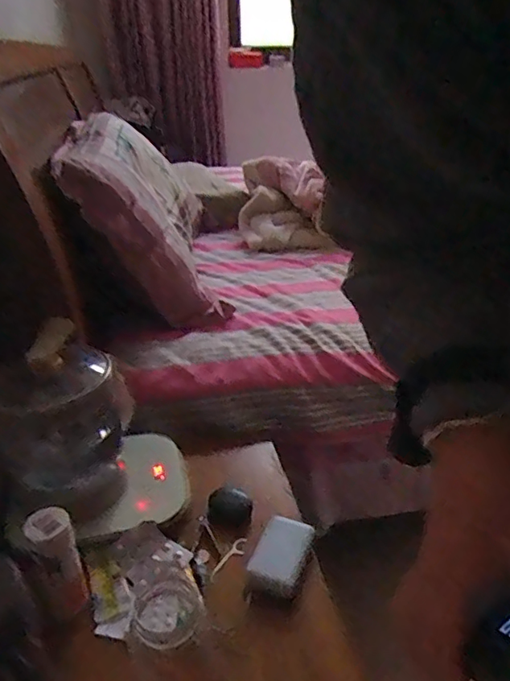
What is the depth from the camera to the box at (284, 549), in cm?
65.9
